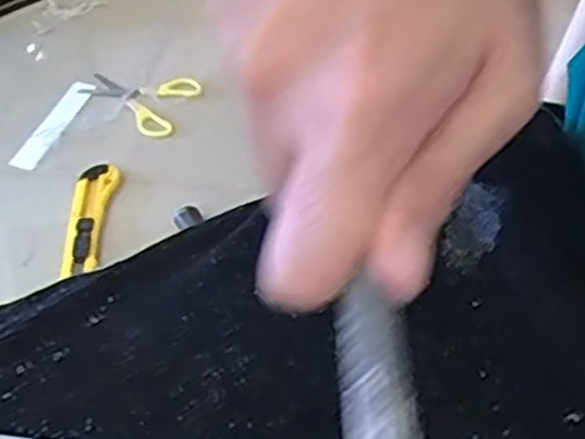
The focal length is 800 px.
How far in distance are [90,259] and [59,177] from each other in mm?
110

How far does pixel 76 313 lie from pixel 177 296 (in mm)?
30

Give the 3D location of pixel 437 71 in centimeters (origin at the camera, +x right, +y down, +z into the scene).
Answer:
(3.2, -3.3, 17.3)

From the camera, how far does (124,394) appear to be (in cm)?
21.7

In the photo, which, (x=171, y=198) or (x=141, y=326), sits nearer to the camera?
(x=141, y=326)

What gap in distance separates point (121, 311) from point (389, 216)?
10.2 centimetres

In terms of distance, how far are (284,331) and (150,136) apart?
1.867ft

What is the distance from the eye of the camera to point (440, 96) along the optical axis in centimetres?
17.4

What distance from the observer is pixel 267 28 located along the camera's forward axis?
0.584 feet

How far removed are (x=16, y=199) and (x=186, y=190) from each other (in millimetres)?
156

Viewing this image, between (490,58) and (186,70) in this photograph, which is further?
(186,70)

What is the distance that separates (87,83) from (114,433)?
0.68 meters

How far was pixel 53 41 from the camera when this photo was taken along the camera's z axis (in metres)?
0.90

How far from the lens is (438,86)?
0.17m

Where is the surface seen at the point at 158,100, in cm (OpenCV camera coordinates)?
(-13.8, -12.3, 82.0)

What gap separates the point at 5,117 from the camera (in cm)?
92.6

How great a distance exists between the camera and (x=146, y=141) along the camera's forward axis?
78.2cm

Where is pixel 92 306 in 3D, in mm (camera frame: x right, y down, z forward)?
(-59, 25, 238)

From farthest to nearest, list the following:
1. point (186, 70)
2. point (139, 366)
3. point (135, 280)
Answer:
1. point (186, 70)
2. point (135, 280)
3. point (139, 366)

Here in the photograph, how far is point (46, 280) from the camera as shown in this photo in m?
0.69

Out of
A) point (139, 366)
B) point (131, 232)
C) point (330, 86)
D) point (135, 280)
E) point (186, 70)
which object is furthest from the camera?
point (186, 70)

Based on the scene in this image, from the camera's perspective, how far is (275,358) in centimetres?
24.0

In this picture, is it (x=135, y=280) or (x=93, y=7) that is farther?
(x=93, y=7)
